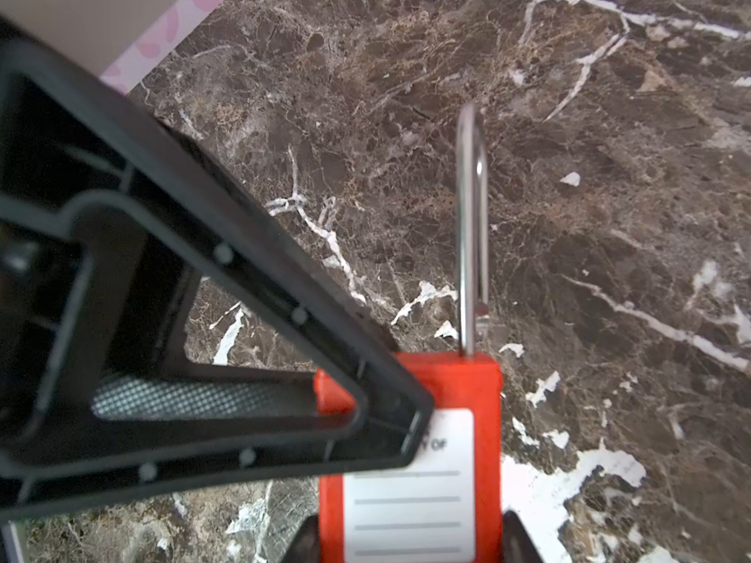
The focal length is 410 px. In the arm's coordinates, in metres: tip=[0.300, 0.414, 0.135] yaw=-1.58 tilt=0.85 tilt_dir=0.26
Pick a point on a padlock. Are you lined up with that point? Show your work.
Padlock: at (410, 524)
Where the gripper would land, going straight down: (401, 538)
Gap right in the image ~ 0.006 m
Gap up in the image ~ 0.005 m
Image right, in the arm's axes = (cos(yaw), sin(yaw)) = (cos(-1.58), sin(-1.58)) = (-0.009, -1.000)
Image up, in the arm's axes = (-sin(yaw), cos(yaw)) = (1.000, -0.009)
Move = gap right * image right + gap up * image up = 0.006 * (-0.009, -1.000) + 0.005 * (1.000, -0.009) = (0.005, -0.006) m
New position = tip + move = (0.300, 0.414) + (0.005, -0.006) = (0.305, 0.408) m
Distance to move = sqrt(0.005**2 + (-0.006)**2) = 0.008 m
Lined up (within 0.02 m)? 0.008 < 0.02, so yes
